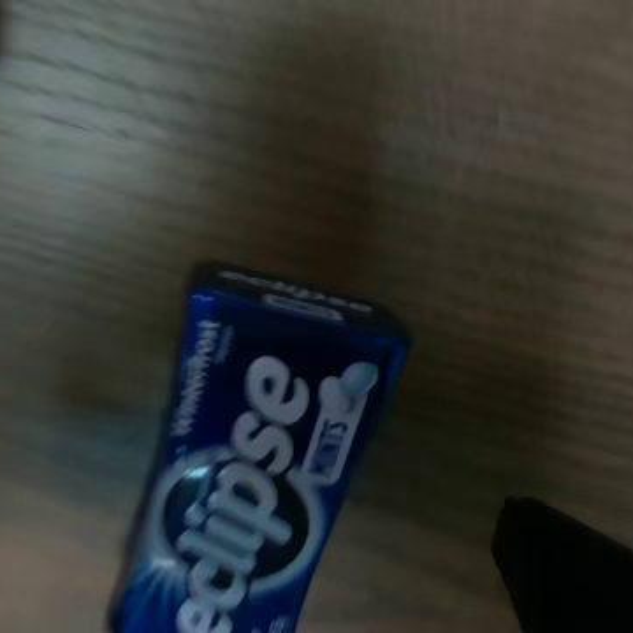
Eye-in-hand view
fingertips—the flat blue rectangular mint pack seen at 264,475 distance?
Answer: 0.3 in
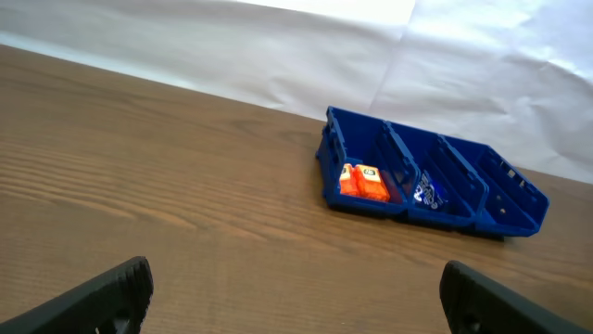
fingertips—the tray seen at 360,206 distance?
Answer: 11.6 in
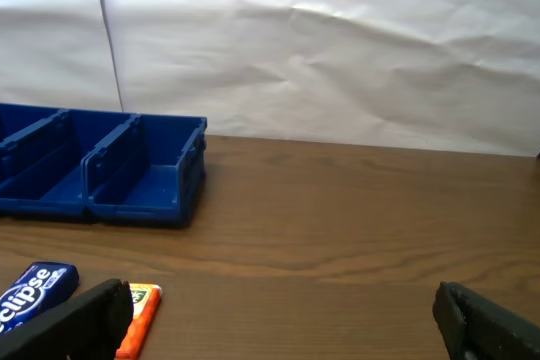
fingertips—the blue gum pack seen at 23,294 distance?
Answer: 10.5 in
